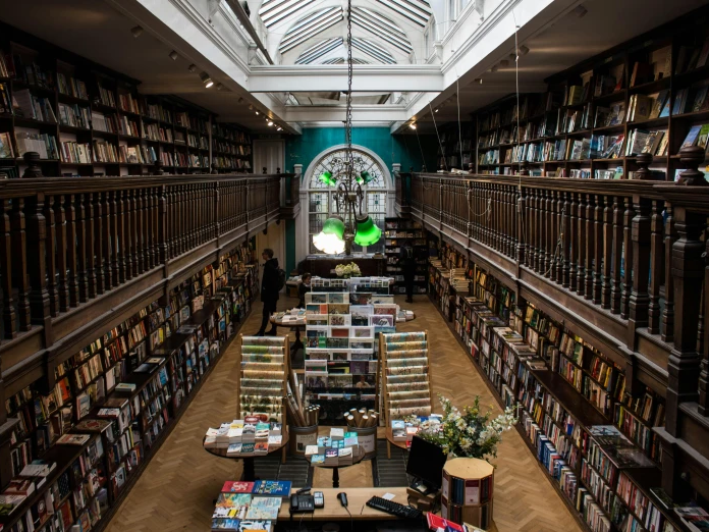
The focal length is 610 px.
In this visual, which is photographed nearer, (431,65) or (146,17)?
(146,17)

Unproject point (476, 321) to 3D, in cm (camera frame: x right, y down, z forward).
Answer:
(195, 89, 978)

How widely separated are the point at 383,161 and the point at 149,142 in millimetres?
9797

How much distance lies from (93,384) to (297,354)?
190 inches

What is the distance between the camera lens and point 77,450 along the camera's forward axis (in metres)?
4.75

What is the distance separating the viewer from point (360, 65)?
882 centimetres

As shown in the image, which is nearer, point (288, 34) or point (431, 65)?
point (431, 65)

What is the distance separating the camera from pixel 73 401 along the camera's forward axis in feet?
17.4

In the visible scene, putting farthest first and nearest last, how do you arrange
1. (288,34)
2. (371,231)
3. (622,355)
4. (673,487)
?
(288,34) → (371,231) → (622,355) → (673,487)

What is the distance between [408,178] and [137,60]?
10.9 metres

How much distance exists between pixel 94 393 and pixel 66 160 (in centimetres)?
232

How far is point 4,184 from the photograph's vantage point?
9.49 ft

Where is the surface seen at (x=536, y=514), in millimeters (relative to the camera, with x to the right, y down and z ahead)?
(1653, 2257, 5549)

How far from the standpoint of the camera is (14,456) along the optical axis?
4.40 meters

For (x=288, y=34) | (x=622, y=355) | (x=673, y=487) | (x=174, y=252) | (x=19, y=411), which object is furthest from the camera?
(x=288, y=34)

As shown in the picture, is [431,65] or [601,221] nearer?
[601,221]

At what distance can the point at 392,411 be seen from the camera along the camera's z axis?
6.72 meters

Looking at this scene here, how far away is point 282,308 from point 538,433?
8598 millimetres

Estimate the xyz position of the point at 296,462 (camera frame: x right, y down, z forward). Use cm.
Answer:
(-64, 217, 672)

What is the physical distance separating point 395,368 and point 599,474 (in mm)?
2523

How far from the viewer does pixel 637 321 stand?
3.30 meters

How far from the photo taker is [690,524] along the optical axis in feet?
11.2

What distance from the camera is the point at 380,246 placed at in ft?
57.9
